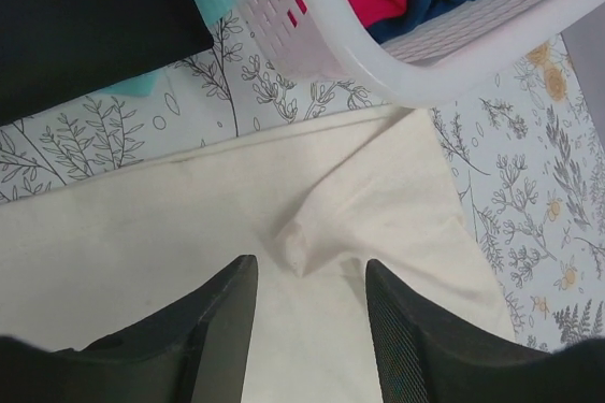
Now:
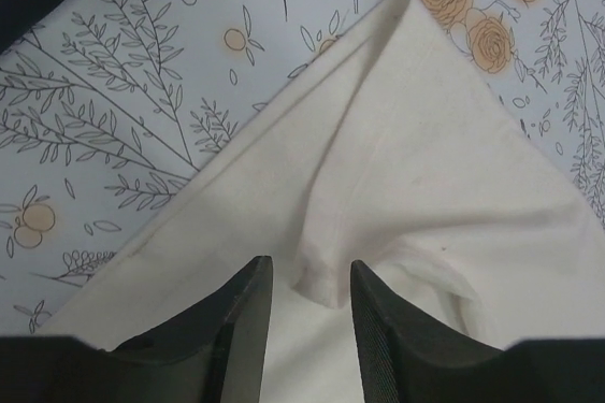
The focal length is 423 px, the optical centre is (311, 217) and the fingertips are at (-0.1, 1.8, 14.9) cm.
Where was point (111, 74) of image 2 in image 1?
[75, 165]
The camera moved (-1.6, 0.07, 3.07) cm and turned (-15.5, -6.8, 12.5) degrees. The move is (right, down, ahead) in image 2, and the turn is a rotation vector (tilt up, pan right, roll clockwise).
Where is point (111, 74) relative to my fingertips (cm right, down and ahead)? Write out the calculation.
In image 1: (75, 165)
Lens distortion: small, but the shift is too small to rely on once the turn is undone
Depth ≈ 15.0 cm
Right of the camera = (x - centre x) × depth / focal length = (111 - 311) × 15.0 / 423 = -7.1 cm
Down from the camera = (y - centre y) × depth / focal length = (74 - 217) × 15.0 / 423 = -5.1 cm
From the fingertips = (right, down, depth) - fingertips = (-7.1, -5.1, 15.0) - (-0.1, 1.8, 14.9) = (-7.0, -6.9, 0.1) cm
Between the fingers? no
